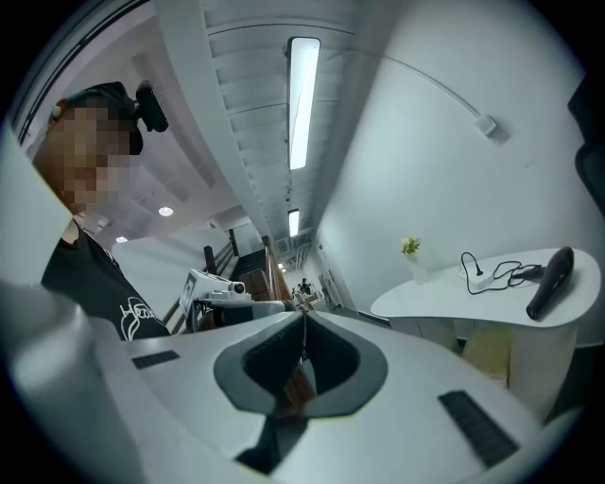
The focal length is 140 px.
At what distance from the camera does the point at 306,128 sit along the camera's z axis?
1.065 metres

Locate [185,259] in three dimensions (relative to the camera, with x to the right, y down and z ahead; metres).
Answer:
(-2.263, 0.341, 2.293)

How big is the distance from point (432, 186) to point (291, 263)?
4.563 meters

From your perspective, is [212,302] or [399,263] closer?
[212,302]

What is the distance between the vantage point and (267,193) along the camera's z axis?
7.411 ft

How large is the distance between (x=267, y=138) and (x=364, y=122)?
1024 mm

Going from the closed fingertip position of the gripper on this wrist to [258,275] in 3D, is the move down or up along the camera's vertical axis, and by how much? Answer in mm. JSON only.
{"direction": "down", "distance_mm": 169}

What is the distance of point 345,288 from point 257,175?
284.1 centimetres

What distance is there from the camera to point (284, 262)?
4.819 m

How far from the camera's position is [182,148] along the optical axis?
2.209 m

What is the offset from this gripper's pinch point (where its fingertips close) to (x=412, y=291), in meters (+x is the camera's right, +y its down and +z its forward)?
(0.754, 0.287, 0.701)

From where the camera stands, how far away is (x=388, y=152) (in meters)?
0.970

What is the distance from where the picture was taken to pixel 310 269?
4881 mm

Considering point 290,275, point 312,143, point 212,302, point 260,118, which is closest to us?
point 212,302

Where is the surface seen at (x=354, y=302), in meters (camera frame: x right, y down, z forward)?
(1.099, 1.280, 2.807)

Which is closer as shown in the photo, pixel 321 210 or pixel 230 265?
pixel 321 210

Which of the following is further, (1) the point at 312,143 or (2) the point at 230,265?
(2) the point at 230,265

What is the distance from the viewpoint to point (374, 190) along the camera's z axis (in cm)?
131.1

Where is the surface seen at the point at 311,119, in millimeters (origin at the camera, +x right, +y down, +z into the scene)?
(92, -1363, 1305)

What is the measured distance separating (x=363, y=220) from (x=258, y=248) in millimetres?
4527

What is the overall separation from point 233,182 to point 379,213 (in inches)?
65.69

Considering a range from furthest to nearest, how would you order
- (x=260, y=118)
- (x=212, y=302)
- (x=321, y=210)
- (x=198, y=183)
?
1. (x=198, y=183)
2. (x=321, y=210)
3. (x=260, y=118)
4. (x=212, y=302)

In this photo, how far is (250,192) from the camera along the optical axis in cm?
178.5

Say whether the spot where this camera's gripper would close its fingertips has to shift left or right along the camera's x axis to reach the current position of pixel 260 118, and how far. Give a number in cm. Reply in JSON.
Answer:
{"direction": "left", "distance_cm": 42.1}

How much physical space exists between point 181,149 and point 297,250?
14.023 feet

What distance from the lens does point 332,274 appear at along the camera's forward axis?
3.711 meters

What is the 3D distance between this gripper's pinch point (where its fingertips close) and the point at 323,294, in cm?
467.4
